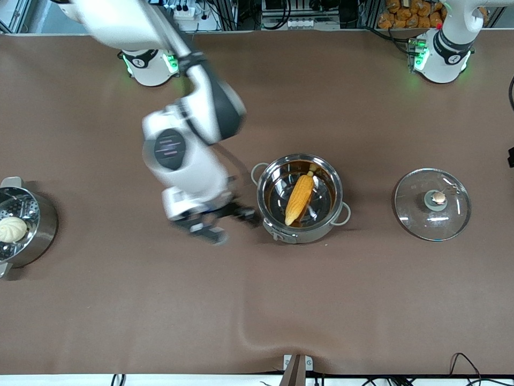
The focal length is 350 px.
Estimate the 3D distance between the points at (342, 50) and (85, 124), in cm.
95.5
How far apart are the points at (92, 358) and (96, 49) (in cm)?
108.4
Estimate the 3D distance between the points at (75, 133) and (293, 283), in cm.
90.6
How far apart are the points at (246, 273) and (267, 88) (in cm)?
64.6
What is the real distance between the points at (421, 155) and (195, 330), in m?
0.88
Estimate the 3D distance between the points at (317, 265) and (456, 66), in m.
0.81
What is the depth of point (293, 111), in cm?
122.2
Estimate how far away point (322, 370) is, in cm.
93.5
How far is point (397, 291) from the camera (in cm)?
101.2
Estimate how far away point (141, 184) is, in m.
1.15
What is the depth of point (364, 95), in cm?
124.8
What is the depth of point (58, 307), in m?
1.02
